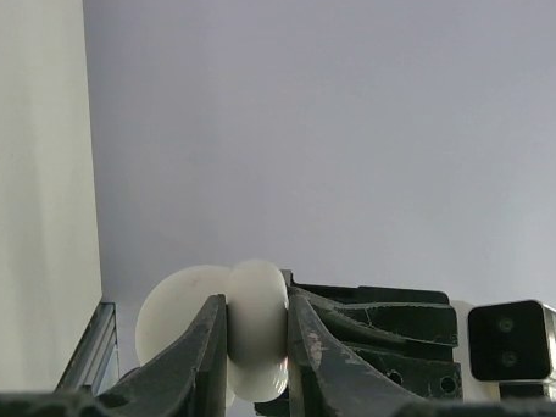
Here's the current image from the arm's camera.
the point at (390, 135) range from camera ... 76.5 cm
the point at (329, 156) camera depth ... 76.1 cm
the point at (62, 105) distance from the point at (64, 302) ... 22.1 cm
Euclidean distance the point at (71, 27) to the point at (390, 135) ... 47.7 cm
